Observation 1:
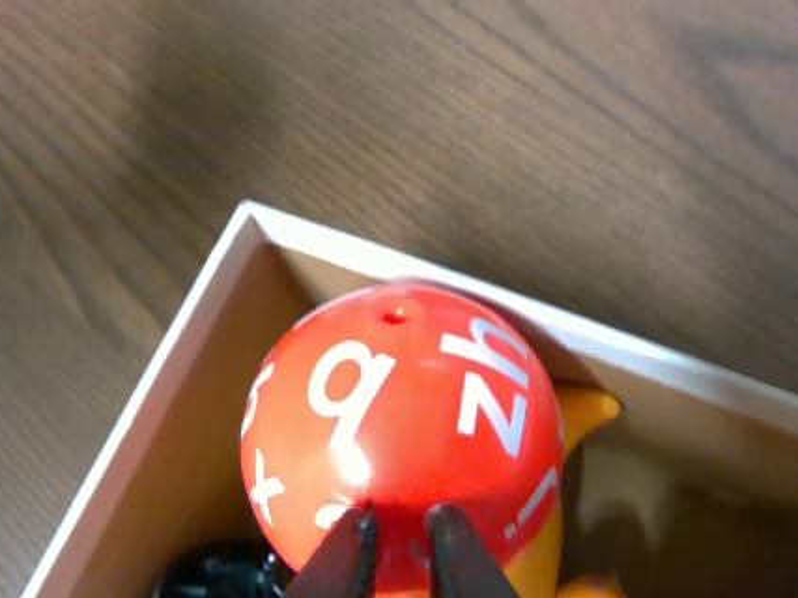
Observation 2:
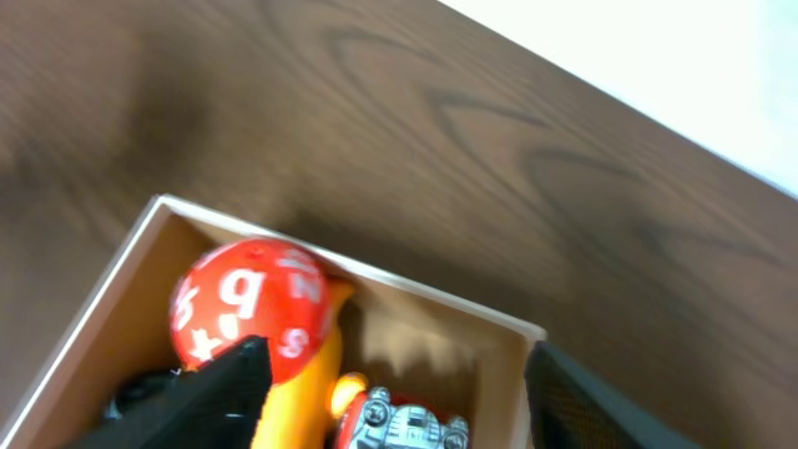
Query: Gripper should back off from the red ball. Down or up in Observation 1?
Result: Down.
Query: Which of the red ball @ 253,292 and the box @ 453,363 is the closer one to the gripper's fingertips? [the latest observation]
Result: The red ball.
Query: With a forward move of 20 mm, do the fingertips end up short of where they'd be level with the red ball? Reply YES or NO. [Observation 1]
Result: NO.
